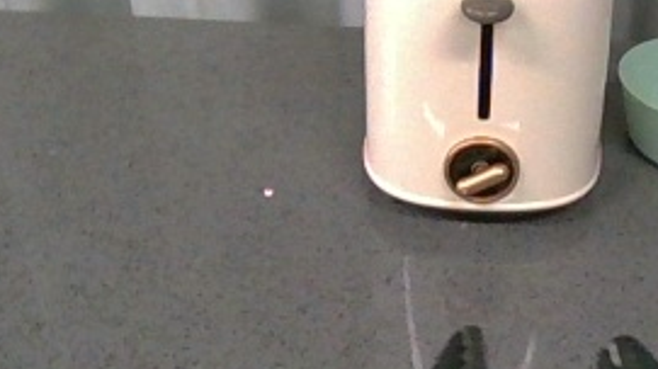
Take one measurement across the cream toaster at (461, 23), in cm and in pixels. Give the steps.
Real size ≈ 12.3 cm
Opposite edges: (365, 23), (610, 23)
Size in pixels = 610 − 365 = 245 px
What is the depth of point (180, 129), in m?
0.630
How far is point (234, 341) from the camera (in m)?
0.459
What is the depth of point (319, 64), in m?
0.715
